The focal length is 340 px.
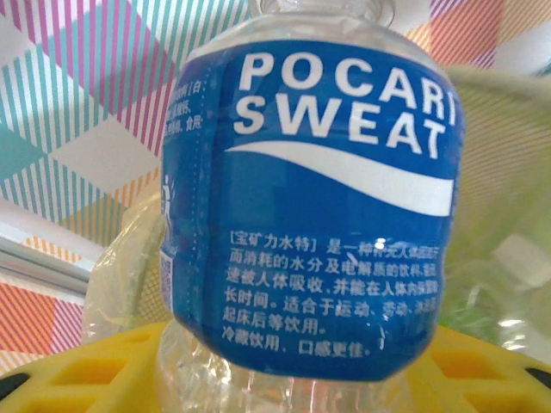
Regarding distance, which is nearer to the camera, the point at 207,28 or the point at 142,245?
the point at 142,245

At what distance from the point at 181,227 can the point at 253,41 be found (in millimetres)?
39

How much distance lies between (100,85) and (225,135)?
0.32 meters

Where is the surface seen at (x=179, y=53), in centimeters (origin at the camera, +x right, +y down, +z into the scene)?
(-8.7, -14.8, 32.2)

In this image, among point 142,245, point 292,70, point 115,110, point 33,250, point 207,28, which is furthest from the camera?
point 33,250

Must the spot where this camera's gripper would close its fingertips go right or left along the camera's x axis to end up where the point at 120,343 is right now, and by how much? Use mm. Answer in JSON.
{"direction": "left", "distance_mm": 34}

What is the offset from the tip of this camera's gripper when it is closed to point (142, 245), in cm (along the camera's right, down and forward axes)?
(-7.9, -1.2, 11.3)

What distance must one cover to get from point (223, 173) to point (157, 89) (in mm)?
323

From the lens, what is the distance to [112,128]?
0.36 metres

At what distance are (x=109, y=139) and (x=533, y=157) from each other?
0.38 meters

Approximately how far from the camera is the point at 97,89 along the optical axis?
0.33 m

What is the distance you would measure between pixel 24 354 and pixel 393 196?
0.53 meters

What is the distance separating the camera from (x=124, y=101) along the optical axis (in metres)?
0.34

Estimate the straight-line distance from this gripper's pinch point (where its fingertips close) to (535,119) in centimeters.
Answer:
16.9

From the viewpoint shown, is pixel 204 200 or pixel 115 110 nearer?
pixel 204 200

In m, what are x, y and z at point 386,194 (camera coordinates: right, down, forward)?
(0.021, -0.002, 0.060)

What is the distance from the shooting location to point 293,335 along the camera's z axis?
0.190 feet

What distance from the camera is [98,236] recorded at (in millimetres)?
494

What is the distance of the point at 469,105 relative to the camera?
0.615 ft

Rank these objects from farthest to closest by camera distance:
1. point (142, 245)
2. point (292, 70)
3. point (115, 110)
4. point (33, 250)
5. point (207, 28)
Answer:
point (33, 250) > point (115, 110) > point (207, 28) > point (142, 245) > point (292, 70)

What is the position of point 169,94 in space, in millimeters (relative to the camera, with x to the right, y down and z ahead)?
(-106, -119, 353)

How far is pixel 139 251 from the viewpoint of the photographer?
0.20 meters

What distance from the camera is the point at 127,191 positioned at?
442mm

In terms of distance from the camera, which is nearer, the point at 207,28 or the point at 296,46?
the point at 296,46

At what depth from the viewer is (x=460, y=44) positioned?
1.334ft

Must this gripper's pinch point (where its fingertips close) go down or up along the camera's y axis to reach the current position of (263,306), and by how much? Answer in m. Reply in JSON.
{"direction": "up", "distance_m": 0.018}
